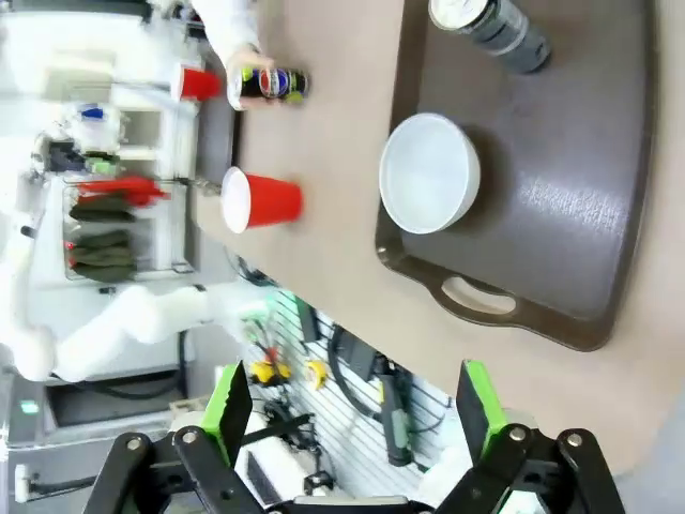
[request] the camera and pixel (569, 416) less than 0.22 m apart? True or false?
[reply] false
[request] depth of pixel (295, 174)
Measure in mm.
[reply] about 645 mm
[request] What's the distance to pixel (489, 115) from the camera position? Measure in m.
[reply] about 0.347 m
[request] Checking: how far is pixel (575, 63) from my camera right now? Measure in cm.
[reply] about 26.6 cm
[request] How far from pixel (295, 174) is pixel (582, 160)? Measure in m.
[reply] about 0.469 m
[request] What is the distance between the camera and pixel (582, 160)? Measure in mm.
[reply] about 278 mm
